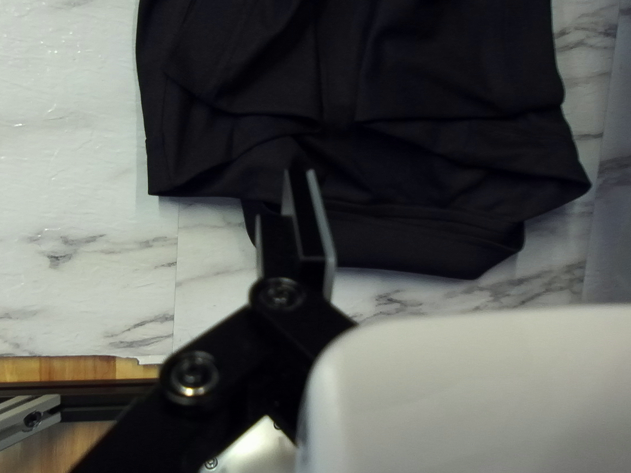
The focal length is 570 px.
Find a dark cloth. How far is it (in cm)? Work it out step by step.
Position in the image: (347, 56)
Opposite edges: (139, 81), (561, 81)
Size in pixels = 561 - 139 = 422 px
True size ≈ 27.8 cm
Depth = focal length · true size / size in pixels = 570 · 27.8 / 422 = 37.5 cm
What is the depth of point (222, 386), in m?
0.094
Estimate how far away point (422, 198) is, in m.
0.389
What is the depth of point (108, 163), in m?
0.373
